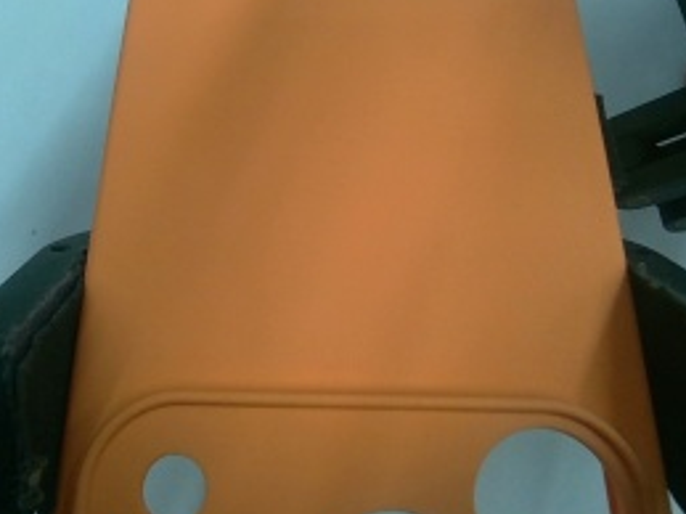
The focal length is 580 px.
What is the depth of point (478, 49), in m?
0.083
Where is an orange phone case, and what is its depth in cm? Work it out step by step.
Pixel: (356, 313)
Opposite edges: (96, 225), (615, 225)
Size in pixels = 615 - 96 = 519 px
True size ≈ 6.8 cm
Depth = focal length · true size / size in pixels = 580 · 6.8 / 519 = 7.6 cm
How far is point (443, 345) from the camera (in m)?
0.070
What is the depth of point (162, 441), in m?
0.066
